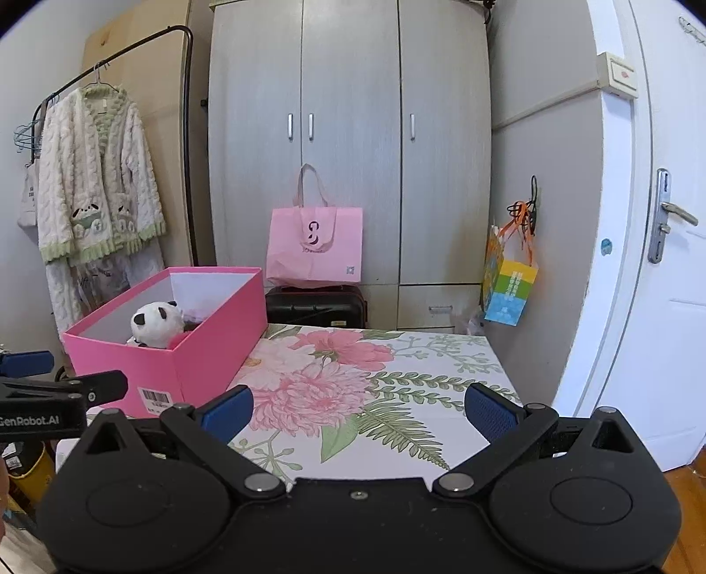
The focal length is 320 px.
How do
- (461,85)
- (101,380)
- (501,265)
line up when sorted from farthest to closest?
(461,85) → (501,265) → (101,380)

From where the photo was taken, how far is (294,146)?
3.348ft

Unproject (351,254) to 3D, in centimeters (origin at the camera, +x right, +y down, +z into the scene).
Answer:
(-2.2, -18.6, 104.2)

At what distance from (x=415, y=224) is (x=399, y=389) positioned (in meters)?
0.86

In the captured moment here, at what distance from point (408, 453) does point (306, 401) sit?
0.471 ft

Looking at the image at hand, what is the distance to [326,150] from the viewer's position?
103.4 cm

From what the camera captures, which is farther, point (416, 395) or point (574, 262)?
point (574, 262)

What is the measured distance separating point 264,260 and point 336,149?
1.574 ft

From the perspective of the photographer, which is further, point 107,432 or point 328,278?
point 328,278

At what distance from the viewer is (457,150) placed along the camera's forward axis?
104.7 centimetres

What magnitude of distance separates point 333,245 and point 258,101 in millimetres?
597

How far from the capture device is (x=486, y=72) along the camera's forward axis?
36.17 inches

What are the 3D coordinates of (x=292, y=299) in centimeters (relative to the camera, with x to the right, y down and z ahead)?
(-21.1, -4.4, 105.4)

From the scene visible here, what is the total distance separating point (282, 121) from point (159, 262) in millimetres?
779

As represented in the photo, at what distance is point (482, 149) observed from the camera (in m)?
1.05

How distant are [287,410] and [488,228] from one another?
42.77 inches

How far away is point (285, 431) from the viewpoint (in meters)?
0.34

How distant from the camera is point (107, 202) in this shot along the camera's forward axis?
0.86 metres

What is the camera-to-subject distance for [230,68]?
2.878ft

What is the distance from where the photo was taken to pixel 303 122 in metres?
0.99

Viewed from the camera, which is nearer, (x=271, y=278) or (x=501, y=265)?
(x=501, y=265)

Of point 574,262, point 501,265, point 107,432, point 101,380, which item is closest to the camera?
point 107,432

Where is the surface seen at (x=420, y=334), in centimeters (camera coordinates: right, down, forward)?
(10.8, 3.8, 56.3)
